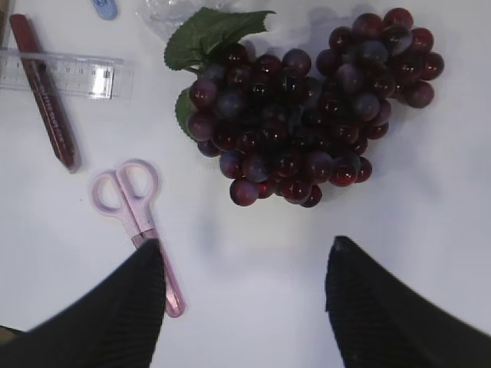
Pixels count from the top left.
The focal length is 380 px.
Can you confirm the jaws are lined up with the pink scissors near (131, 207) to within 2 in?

nope

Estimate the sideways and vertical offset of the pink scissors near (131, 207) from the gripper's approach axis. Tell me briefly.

Shift 3.2 in to the left and 2.8 in down.

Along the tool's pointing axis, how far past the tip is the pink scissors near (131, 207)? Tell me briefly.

Roughly 5.9 in ahead of the tips.

